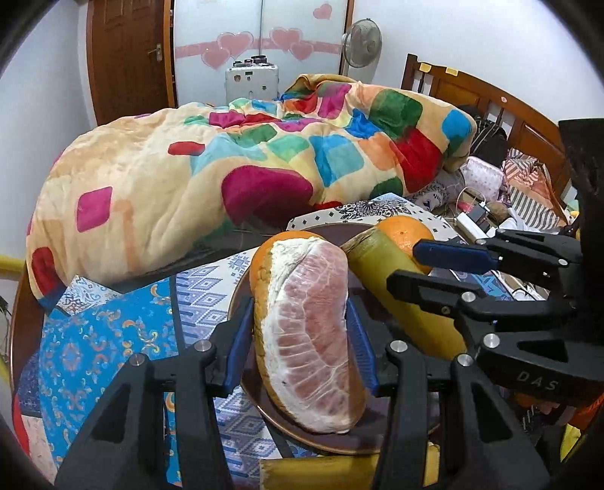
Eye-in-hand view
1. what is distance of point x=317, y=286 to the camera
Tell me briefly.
It's roughly 11.1 cm from the lens.
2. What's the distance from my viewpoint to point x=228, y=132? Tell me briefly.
54.9 cm, roughly.
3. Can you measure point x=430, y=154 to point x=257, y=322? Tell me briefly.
I'd say 56.3 cm.
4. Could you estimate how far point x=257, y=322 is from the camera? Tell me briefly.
Estimated at 10.7 cm.
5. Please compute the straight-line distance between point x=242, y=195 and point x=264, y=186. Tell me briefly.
Close to 3.6 cm.
